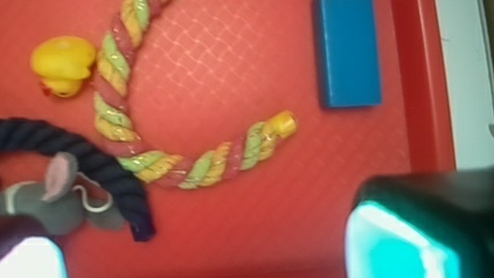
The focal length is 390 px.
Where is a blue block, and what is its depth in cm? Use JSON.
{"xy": [348, 48], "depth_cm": 20.8}
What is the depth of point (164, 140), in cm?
22.1
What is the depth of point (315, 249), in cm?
21.9
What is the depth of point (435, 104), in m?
0.204
